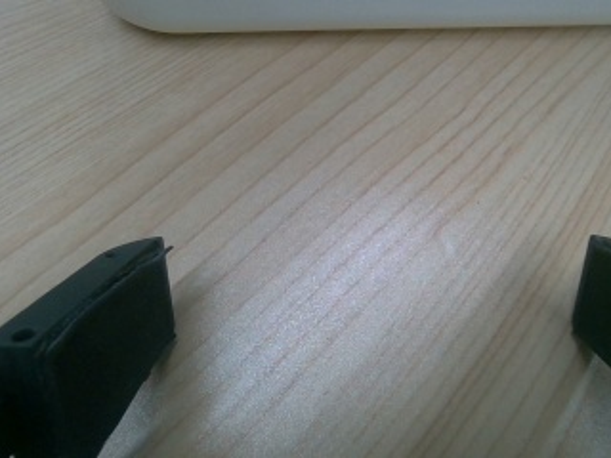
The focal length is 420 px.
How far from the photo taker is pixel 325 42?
140 mm

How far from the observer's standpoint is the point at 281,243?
0.353 feet

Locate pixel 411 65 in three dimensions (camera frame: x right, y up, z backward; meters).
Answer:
(0.035, 0.053, -0.133)

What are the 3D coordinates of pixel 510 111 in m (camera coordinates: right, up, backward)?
(0.063, 0.036, -0.123)

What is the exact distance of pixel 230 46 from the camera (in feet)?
0.461

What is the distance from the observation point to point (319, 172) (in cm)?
11.7

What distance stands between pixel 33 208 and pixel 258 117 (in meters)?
0.067

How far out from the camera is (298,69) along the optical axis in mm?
134

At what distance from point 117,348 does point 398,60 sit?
4.61 inches

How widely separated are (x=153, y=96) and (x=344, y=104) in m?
0.060

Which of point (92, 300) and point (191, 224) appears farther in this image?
point (191, 224)

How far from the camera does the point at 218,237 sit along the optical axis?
0.109 metres

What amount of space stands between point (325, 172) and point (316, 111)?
0.074 feet

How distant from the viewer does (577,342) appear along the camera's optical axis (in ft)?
0.304

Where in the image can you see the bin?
(401,16)

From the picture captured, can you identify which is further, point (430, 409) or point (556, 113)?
point (556, 113)

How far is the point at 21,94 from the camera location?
0.135 meters
